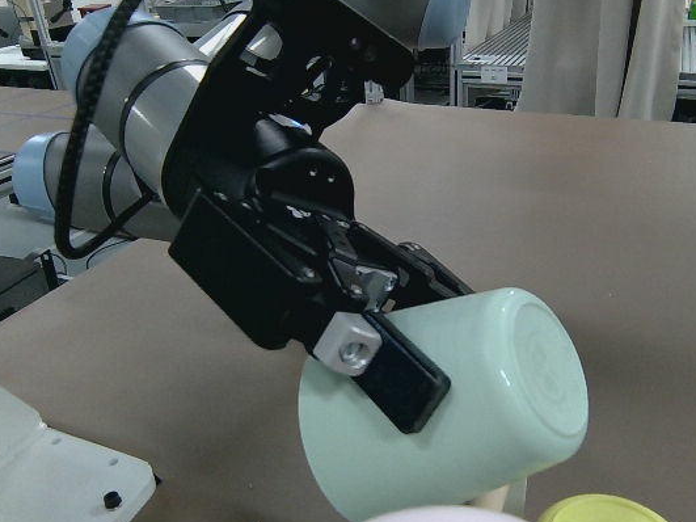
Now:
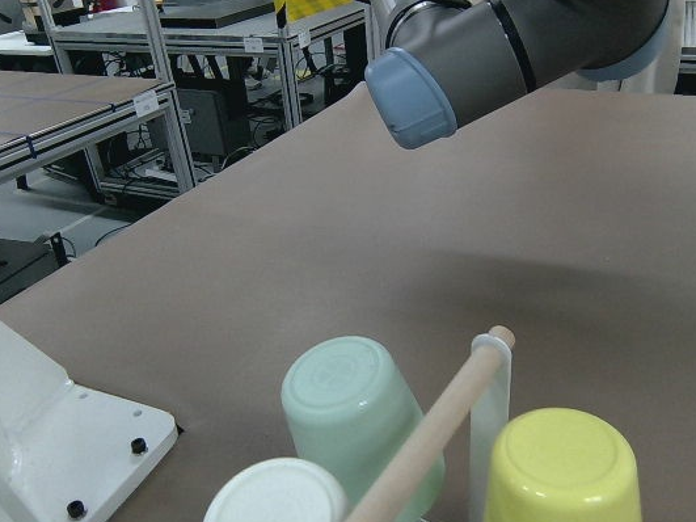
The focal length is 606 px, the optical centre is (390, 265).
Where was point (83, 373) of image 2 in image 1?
[57, 415]
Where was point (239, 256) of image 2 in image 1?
hidden
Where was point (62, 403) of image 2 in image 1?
[32, 449]
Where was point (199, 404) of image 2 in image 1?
[179, 452]
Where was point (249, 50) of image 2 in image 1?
hidden
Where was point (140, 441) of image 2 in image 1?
[114, 495]
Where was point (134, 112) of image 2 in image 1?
hidden
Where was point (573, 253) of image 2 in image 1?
[574, 289]
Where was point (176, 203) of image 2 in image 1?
hidden
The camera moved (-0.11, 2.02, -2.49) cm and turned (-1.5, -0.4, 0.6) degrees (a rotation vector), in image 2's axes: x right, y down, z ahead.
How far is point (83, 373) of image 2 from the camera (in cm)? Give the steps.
Match in image 1: (57, 415)
Lens distortion: small
Corrected for the turn = (57, 415) rotated by (1.5, 0.4, -0.6) degrees = (66, 401)
Disparity in y = 401 - 373 = 28 px
Pixels from centre = 401 - 265 = 136 px
Depth = (focal length × move down - pixels from centre × move ahead) / disparity = (606 × 2.02 - 136 × (-2.49)) / 28 = (1224.12 - (-338.64)) / 28 = 1562.76 / 28 = 55.8 cm
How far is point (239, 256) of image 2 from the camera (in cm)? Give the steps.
Match in image 1: hidden, so can't triangulate
Depth ≈ 72.7 cm
